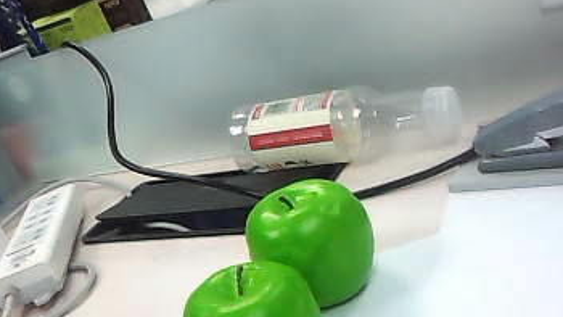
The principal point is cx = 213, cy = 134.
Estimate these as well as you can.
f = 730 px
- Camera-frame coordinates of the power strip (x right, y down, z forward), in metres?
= (-0.154, 0.112, 0.630)
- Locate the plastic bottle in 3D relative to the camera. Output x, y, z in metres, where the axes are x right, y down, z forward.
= (0.108, -0.008, 0.618)
